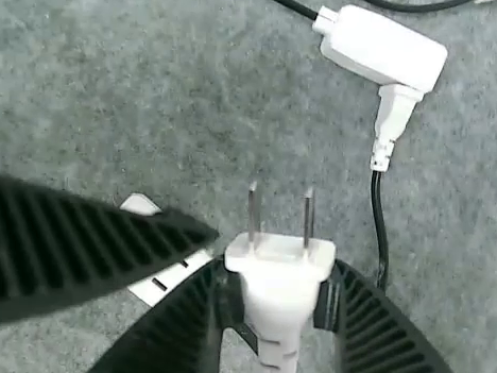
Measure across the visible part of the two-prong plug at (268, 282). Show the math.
Actual span ≈ 2.4 cm
Edge pixels: (227, 269), (316, 298)
Span in pixels = √((316 - 227)² + (298 - 269)²) = 94 px
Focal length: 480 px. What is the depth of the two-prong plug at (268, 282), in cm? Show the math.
Depth = focal length · actual span / span in pixels = 480 · 2.4 / 94 = 12.3 cm
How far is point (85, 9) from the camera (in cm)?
19.6
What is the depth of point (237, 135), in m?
0.212
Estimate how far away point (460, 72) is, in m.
0.239
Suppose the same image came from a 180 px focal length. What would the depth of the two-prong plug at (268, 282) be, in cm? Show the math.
Depth = focal length · actual span / span in pixels = 180 · 2.4 / 94 = 4.6 cm
